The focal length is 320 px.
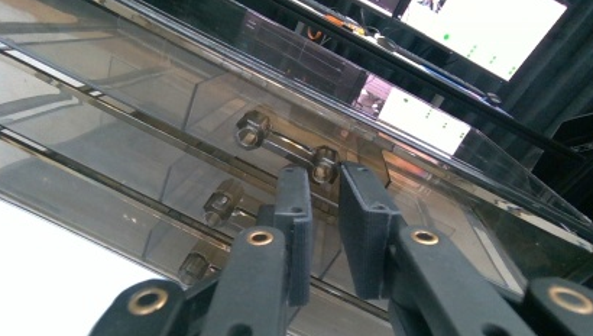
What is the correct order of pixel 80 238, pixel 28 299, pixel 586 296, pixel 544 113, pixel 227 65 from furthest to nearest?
pixel 544 113
pixel 80 238
pixel 28 299
pixel 227 65
pixel 586 296

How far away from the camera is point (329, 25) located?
3.354ft

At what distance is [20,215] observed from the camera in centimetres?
13.6

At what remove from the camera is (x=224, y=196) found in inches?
3.97

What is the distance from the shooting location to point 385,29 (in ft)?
4.872

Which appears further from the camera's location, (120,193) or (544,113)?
(544,113)

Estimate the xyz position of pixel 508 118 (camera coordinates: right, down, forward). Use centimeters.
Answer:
(71.8, -16.9, 105.8)

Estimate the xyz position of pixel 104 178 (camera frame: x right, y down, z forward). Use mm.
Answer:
(-76, 4, 125)

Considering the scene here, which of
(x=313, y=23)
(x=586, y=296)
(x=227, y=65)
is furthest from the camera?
(x=313, y=23)

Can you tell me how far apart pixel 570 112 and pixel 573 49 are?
303 millimetres

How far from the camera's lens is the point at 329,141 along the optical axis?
3.59 inches

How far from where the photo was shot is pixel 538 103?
163.4 cm

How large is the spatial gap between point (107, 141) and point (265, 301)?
0.323 ft

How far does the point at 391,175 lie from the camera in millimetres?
93

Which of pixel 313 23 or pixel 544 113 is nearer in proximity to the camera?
pixel 313 23

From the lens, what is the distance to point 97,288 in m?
0.125

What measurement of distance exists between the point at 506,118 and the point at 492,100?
20.0 cm

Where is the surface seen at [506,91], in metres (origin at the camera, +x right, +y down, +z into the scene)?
(1.118, -0.404, 1.659)

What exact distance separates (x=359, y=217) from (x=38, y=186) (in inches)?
5.35

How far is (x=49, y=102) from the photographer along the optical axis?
0.114 metres

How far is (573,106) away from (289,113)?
6.655ft

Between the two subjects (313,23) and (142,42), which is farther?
(313,23)

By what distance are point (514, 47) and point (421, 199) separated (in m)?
1.670
